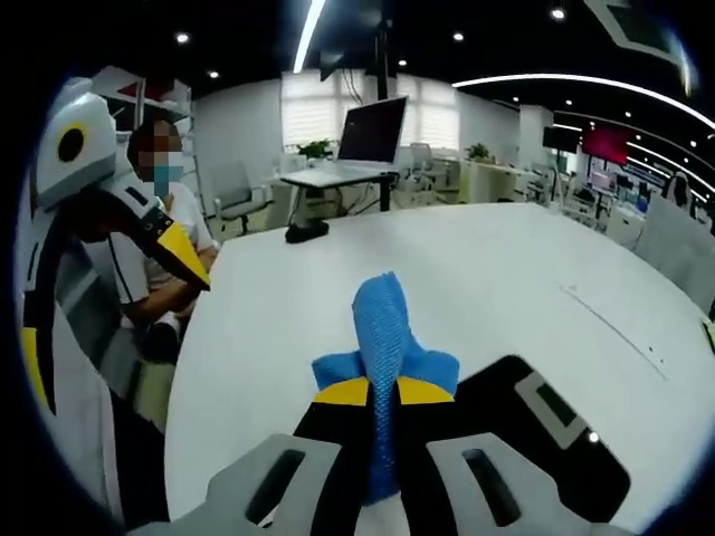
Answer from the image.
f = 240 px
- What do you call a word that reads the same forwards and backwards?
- A word that reads the same both ways is called a palindrome.
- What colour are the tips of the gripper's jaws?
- The tips of the jaws are yellow.
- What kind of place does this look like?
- It looks like an indoor office or workspace with desks, chairs and screens.
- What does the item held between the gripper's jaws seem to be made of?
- Soft woven fabric
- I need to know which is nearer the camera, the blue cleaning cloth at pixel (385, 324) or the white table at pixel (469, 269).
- the blue cleaning cloth
